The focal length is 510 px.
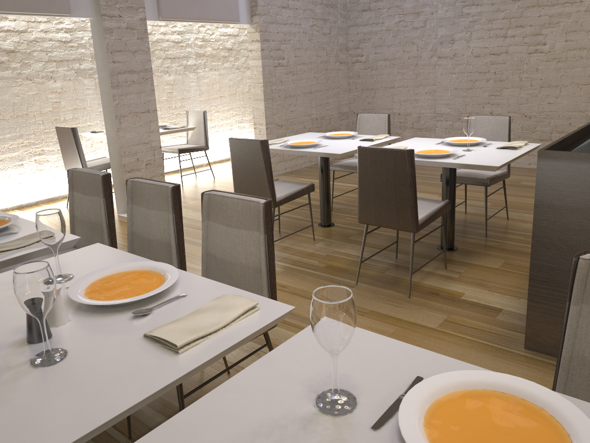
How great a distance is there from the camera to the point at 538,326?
2436 mm

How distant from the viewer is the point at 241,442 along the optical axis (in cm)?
90

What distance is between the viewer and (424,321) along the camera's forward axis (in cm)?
282

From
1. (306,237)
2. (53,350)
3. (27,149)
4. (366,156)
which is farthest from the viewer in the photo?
(27,149)

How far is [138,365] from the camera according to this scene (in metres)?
1.15

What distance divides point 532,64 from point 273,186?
423 centimetres

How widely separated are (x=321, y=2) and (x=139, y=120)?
11.3 ft

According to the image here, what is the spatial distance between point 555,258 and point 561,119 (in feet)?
14.8

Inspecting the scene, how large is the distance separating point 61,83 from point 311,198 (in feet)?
10.6

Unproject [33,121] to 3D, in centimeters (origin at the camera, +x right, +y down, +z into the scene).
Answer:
(-297, -88, 578)

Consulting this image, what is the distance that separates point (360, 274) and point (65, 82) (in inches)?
175

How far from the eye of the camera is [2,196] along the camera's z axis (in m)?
5.63

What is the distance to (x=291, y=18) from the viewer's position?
6.73m

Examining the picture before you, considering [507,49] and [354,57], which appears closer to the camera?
[507,49]

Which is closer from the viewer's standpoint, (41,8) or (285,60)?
(41,8)

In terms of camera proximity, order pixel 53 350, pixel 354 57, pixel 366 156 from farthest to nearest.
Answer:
pixel 354 57, pixel 366 156, pixel 53 350

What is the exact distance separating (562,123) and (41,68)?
6.13 metres

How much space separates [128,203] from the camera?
2.50 meters

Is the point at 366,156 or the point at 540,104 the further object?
the point at 540,104

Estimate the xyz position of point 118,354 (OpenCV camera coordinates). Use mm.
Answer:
(-415, 363, 1200)

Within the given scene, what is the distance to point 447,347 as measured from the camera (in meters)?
2.55

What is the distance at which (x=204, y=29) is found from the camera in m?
7.50

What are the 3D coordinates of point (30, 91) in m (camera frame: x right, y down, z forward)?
(-2.96, -1.22, 5.72)
